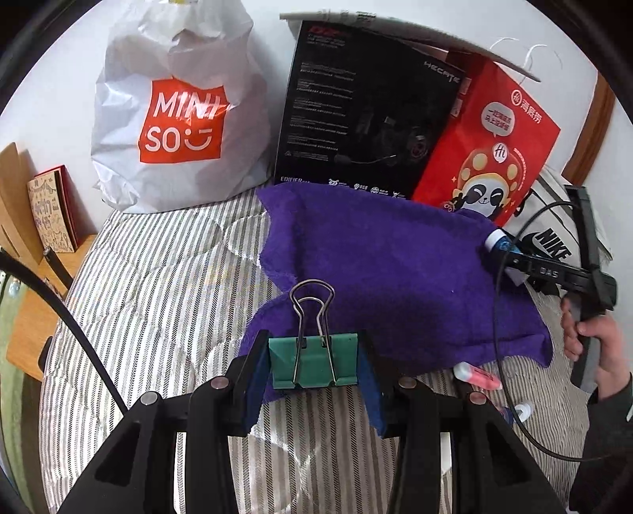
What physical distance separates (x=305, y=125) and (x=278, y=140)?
0.038 meters

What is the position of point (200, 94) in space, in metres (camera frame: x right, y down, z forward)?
(-0.092, -0.149, 0.144)

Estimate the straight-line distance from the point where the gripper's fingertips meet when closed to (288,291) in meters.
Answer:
0.047

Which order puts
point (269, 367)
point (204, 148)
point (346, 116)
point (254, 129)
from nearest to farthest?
point (269, 367) < point (204, 148) < point (254, 129) < point (346, 116)

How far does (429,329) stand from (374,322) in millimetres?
60

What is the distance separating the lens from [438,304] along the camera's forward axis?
0.778ft

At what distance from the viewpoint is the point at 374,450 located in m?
0.144

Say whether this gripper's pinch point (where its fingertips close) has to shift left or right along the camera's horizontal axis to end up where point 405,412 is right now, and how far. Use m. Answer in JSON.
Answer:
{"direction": "right", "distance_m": 0.030}

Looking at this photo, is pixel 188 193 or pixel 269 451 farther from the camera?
pixel 188 193

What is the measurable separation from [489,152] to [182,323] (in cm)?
43.5

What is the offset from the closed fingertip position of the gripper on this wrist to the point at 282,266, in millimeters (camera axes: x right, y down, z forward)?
(-23, -41, 56)

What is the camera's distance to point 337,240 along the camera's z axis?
26.4 centimetres

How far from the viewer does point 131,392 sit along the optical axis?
5.22 inches

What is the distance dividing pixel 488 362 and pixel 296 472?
0.222m

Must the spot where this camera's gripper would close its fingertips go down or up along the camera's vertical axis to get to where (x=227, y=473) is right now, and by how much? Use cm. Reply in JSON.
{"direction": "down", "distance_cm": 1.6}

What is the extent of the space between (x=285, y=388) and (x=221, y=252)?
0.545 ft

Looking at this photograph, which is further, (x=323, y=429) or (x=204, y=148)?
(x=204, y=148)

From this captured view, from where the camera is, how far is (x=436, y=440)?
4.8cm

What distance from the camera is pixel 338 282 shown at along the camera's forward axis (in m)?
0.230

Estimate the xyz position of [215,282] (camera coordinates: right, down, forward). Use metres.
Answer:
(-0.090, 0.008, 0.211)

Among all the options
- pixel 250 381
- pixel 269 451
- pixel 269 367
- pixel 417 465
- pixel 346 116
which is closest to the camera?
pixel 417 465

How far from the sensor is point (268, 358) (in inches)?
4.24

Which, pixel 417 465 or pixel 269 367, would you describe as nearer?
pixel 417 465

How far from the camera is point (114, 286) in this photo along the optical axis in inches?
7.19

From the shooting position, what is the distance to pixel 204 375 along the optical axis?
0.160m

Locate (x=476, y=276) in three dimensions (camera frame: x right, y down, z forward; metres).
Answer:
(0.228, 0.004, 0.281)

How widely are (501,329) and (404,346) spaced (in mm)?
159
